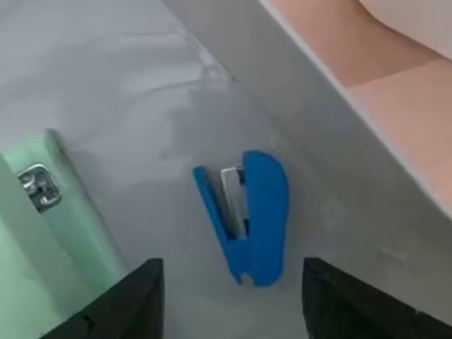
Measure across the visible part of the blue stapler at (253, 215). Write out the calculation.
Real size ≈ 3.9 cm
Opposite edges: (236, 167), (277, 278)
Size in pixels = √((277 − 236)² + (278 − 167)²) = 118 px
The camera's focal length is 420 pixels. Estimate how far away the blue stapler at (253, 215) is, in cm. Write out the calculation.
Distance from the camera = focal length × real size ÷ size in pixels = 420 × 3.9 ÷ 118 = 13.9 cm
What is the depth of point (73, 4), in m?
0.136
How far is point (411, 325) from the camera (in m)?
0.068
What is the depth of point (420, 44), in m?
0.135
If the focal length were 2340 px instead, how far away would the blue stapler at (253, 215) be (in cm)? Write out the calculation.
Distance from the camera = focal length × real size ÷ size in pixels = 2340 × 3.9 ÷ 118 = 77.3 cm
